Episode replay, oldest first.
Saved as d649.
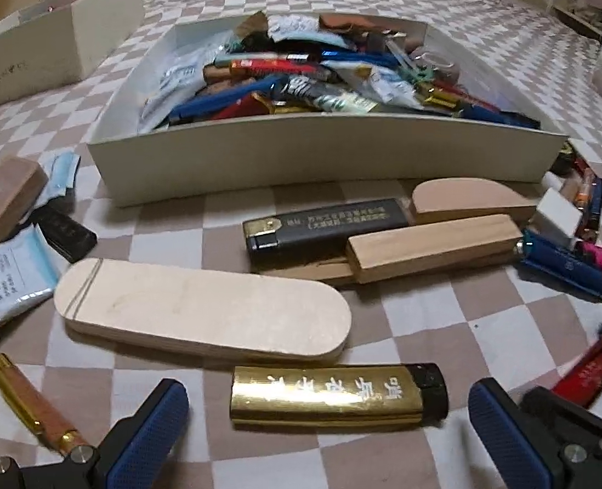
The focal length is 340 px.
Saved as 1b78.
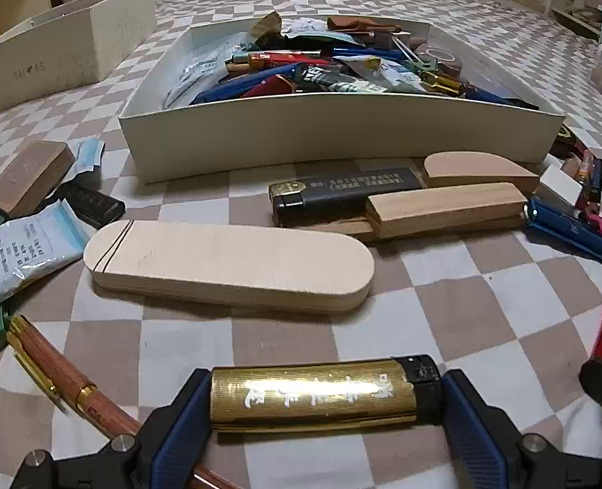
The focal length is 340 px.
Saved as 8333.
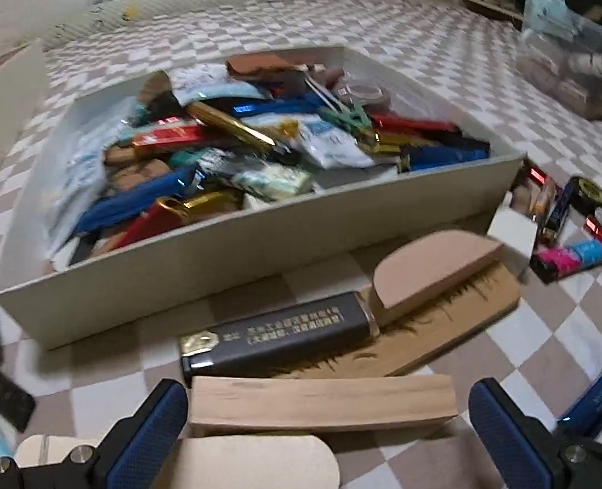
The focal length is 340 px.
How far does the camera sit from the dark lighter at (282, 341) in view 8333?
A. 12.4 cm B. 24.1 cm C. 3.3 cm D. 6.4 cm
A
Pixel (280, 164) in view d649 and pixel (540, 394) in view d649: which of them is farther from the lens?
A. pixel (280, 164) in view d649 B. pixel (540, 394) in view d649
A
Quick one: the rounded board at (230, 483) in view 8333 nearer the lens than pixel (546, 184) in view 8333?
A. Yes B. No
A
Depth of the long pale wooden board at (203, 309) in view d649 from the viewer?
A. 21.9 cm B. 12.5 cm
B
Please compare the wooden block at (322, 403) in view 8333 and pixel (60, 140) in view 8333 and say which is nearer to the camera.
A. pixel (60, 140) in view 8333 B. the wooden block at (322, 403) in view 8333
B
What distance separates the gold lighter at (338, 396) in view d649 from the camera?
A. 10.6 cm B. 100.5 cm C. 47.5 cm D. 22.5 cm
A
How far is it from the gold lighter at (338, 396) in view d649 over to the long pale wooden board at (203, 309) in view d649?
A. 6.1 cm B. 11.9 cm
A
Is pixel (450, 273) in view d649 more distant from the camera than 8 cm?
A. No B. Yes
B
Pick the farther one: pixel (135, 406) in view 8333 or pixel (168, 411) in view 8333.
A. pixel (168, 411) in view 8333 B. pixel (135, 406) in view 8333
B
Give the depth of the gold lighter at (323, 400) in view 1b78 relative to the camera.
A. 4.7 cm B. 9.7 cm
B
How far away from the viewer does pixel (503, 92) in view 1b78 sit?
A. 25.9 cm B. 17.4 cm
A
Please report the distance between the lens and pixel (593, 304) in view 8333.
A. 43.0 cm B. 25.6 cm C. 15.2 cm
C
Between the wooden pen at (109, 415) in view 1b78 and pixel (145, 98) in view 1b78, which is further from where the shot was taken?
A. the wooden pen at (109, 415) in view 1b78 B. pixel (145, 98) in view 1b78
B
